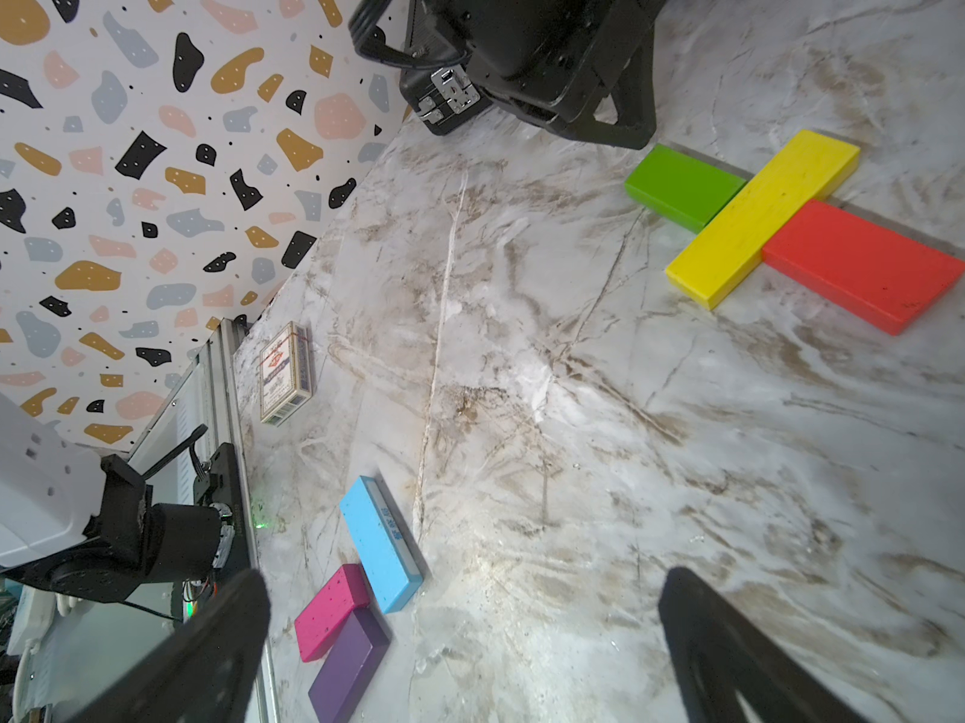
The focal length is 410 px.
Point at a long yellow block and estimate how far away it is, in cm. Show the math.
Position in the image: (810, 167)
Opposite edges: (740, 190), (779, 229)
Span in pixels = √((779 - 740)² + (229 - 190)²) = 55 px
Real span ≈ 2.7 cm
Distance from the camera = focal length · real span / span in pixels = 410 · 2.7 / 55 = 20.1 cm
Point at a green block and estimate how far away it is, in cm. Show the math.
Position in the image: (686, 189)
Opposite edges: (638, 165), (722, 207)
Span in pixels = √((722 - 638)² + (207 - 165)²) = 94 px
Real span ≈ 5.7 cm
Distance from the camera = focal length · real span / span in pixels = 410 · 5.7 / 94 = 24.9 cm
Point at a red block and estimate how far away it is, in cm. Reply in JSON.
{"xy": [875, 272], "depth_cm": 16.7}
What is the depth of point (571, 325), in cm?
25.8
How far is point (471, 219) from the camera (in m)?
0.346
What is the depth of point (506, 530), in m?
0.240
